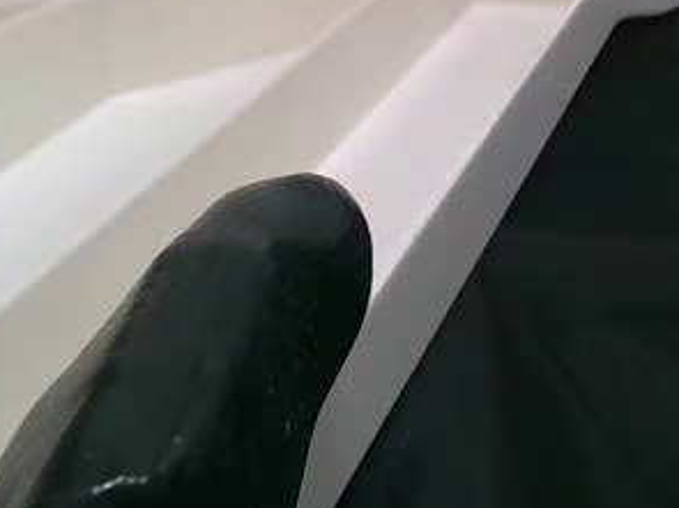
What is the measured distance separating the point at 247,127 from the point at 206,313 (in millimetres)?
149

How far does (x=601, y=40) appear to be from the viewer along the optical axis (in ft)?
0.98

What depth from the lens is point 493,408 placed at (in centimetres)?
18.1

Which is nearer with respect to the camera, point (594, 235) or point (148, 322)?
point (148, 322)

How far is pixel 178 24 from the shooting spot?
279 mm

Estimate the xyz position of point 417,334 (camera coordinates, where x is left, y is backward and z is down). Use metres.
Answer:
(-0.016, -0.187, 0.016)

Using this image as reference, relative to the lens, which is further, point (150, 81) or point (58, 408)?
point (150, 81)

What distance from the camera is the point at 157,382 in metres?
0.07

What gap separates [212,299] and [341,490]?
0.335ft

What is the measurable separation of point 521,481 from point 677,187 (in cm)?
10.8

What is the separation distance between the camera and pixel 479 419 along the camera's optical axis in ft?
0.59

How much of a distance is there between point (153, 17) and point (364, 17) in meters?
0.06

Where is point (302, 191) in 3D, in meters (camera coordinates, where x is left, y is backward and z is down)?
(0.003, -0.092, -0.006)

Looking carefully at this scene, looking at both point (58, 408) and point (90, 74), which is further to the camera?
point (90, 74)

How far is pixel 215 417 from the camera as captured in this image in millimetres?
64

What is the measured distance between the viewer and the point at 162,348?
0.220ft

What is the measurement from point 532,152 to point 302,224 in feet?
0.56

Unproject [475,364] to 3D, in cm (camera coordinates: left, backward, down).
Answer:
(-2.8, -19.1, 2.3)

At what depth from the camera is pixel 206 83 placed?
278 mm

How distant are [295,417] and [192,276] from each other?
1.4 cm

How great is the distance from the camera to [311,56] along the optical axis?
0.24 m
